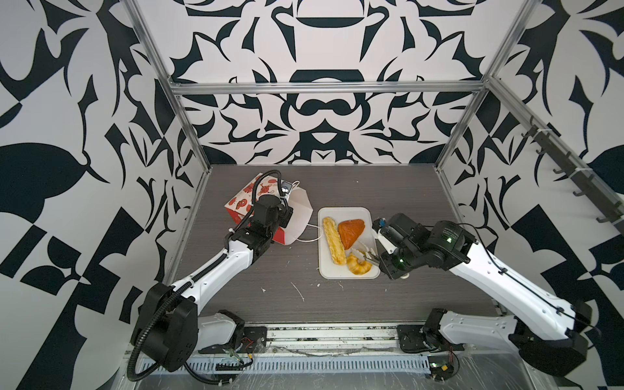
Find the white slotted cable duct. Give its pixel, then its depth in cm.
(194, 365), 71.1 cm
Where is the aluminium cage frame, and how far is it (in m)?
(178, 89), 0.947 m
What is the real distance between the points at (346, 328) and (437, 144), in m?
0.915
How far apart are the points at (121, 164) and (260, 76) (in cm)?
55.1
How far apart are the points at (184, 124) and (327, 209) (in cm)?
71.2
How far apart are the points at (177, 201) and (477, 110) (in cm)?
129.7
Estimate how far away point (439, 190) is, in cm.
117.8
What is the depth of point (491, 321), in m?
0.541
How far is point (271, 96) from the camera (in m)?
0.991
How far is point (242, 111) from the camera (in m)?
1.045
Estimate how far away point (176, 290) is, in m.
0.440
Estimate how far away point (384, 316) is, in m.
0.800
